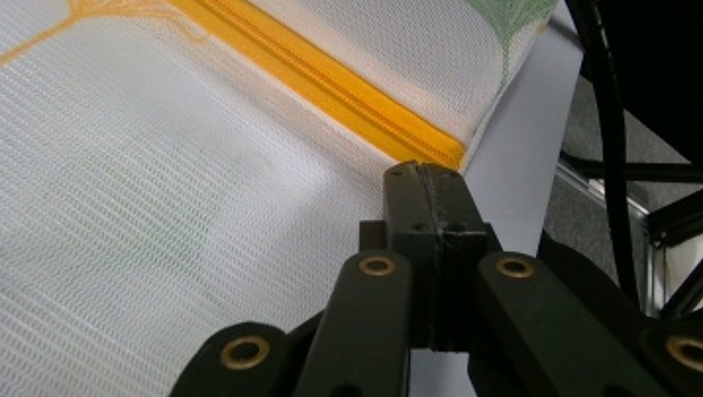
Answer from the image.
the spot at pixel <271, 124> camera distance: 109 mm.
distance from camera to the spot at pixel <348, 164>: 113 mm.
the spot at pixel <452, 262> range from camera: 73 mm.
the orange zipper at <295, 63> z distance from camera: 118 mm.
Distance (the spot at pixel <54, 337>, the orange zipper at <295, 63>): 82 mm.
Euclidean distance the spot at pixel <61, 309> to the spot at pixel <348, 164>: 68 mm.
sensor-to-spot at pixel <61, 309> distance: 79 mm.
